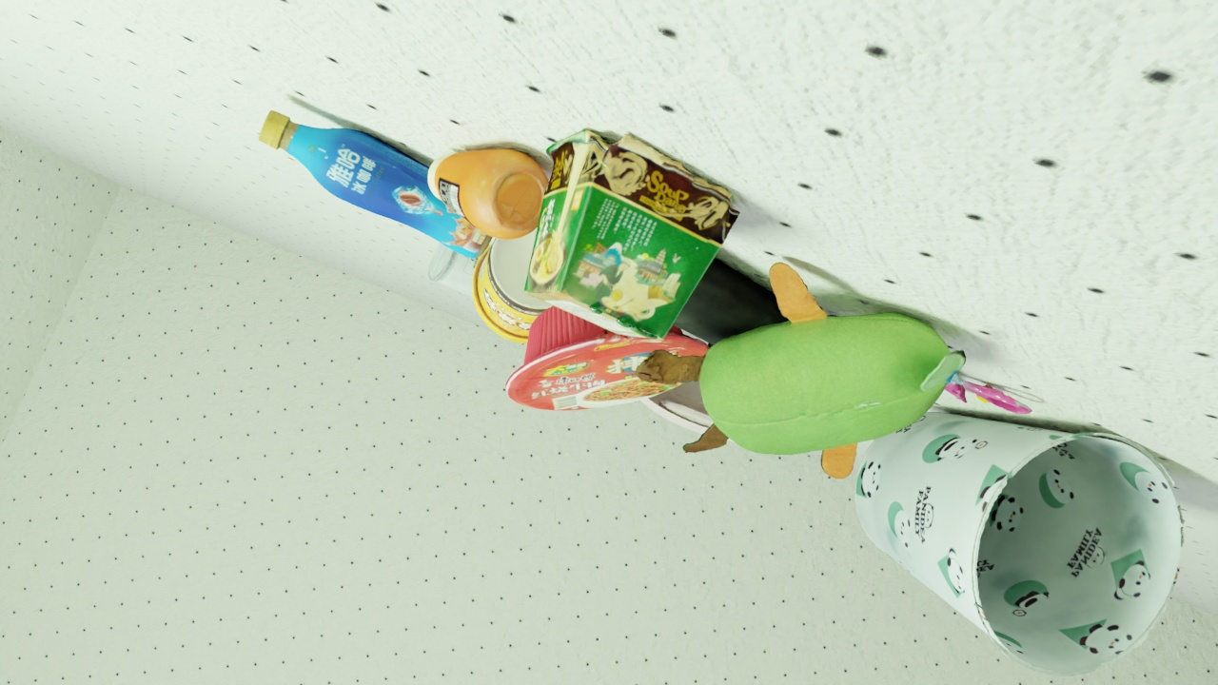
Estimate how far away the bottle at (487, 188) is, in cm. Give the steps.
Opposite edges: (427, 183), (547, 183)
True size ≈ 9.5 cm
Size in the image = 547 - 427 = 120 px
Focal length ≈ 870 px
Distance from the camera = focal length * true size / size in the image = 870 * 9.5 / 120 = 68.9 cm
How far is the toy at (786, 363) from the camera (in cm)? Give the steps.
Opposite edges: (637, 373), (964, 357)
True size ≈ 26.4 cm
Size in the image = sqrt((964 - 637)^2 + (373 - 357)^2) = 327 px
Distance from the camera = focal length * true size / size in the image = 870 * 26.4 / 327 = 70.2 cm
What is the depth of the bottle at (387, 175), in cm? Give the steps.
Opposite edges: (262, 127), (487, 240)
True size ≈ 23.0 cm
Size in the image = sqrt((487 - 262)^2 + (240 - 127)^2) = 252 px
Distance from the camera = focal length * true size / size in the image = 870 * 23.0 / 252 = 79.4 cm
